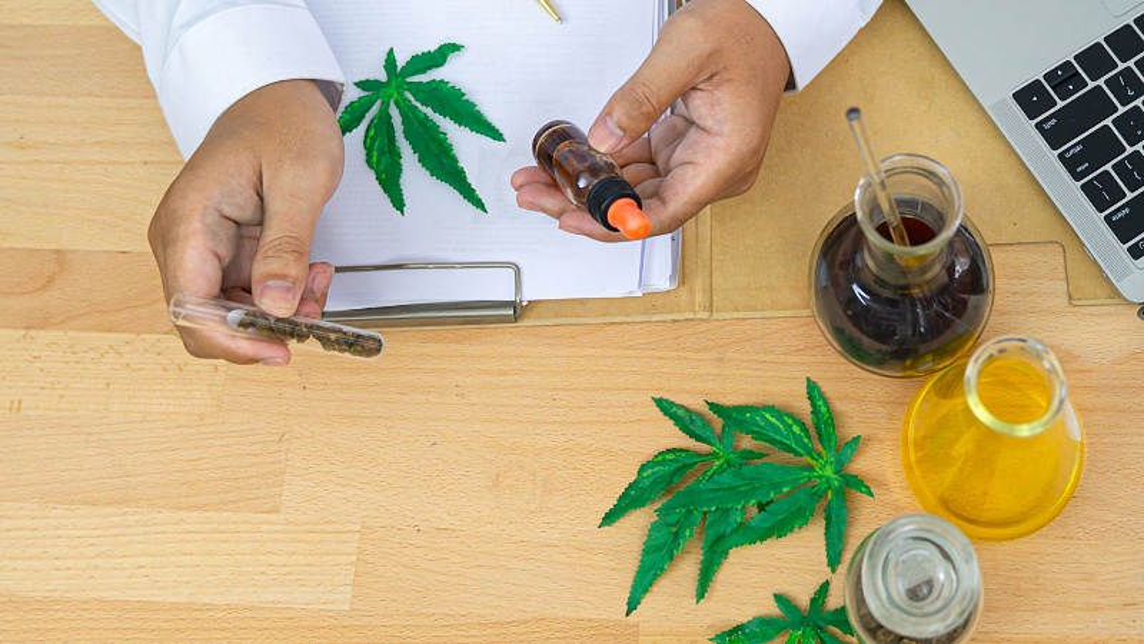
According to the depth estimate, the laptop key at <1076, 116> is 29.6 inches from the camera.
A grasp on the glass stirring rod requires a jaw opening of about 0.3 inches.
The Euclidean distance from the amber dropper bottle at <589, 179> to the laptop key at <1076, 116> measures 9.9 inches.
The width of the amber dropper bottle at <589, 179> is 1.1 inches.
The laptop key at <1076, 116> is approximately 1.4 inches in width.
